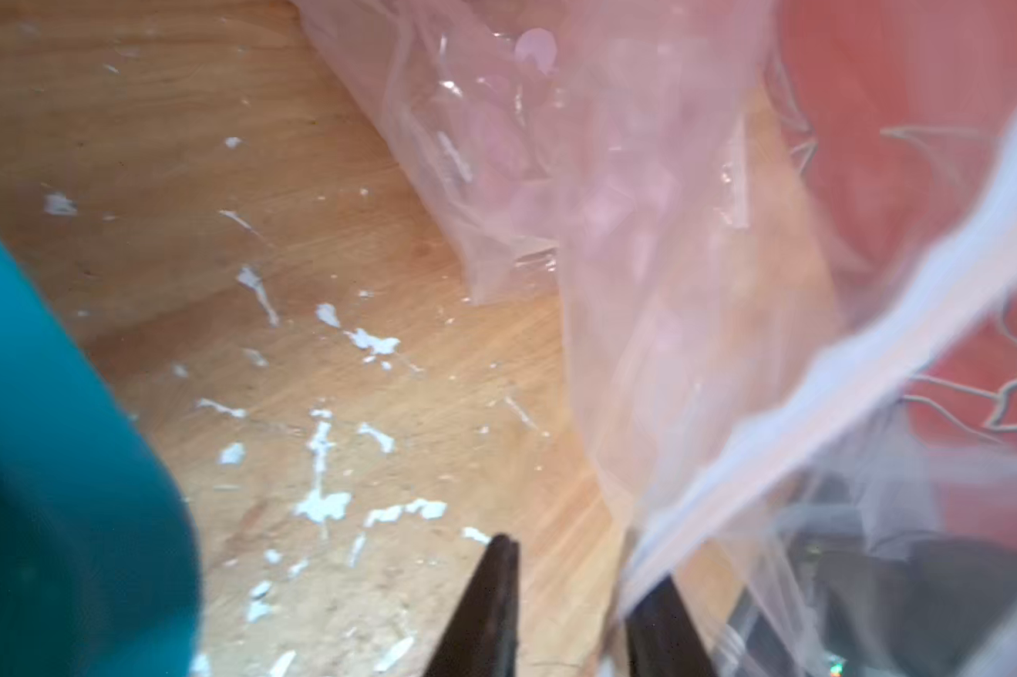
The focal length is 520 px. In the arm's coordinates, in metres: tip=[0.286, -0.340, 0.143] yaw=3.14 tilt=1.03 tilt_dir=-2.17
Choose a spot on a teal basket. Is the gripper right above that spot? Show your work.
Teal basket: pixel (37, 617)
Spot straight below the gripper: (328, 504)
Offset right in the image ≈ -0.070 m
Offset up in the image ≈ -0.002 m
Image right, in the arm's axes = (cos(yaw), sin(yaw)) = (cos(3.14), sin(3.14)) = (-1.000, 0.002)
Image up, in the arm's axes = (-sin(yaw), cos(yaw)) = (-0.002, -1.000)
Move = offset right × image right + offset up × image up = -0.070 × (-1.000, 0.002) + (-0.002) × (-0.002, -1.000) = (0.070, 0.002) m
Target = tip + move = (0.286, -0.340) + (0.070, 0.002) = (0.356, -0.338) m
Distance to move = √(0.070² + 0.002²) = 0.070 m
Lined up (within 0.02 m)? 0.070 ≥ 0.02, so no
